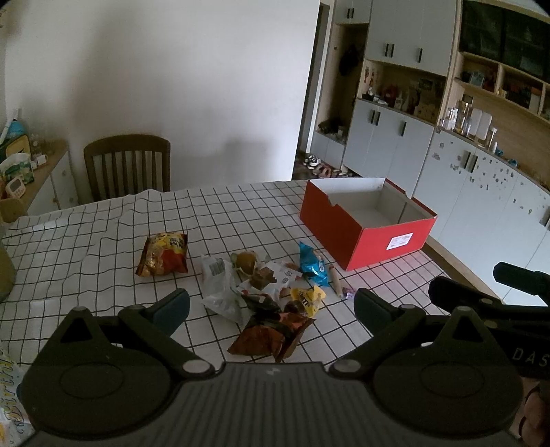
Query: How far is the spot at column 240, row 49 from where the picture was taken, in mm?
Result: Around 1029 mm
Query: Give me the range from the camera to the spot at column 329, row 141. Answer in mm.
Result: Around 2924 mm
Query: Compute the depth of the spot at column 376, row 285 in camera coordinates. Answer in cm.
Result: Around 48.0 cm
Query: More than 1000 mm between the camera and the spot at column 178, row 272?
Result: No
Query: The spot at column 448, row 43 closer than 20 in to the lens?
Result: No
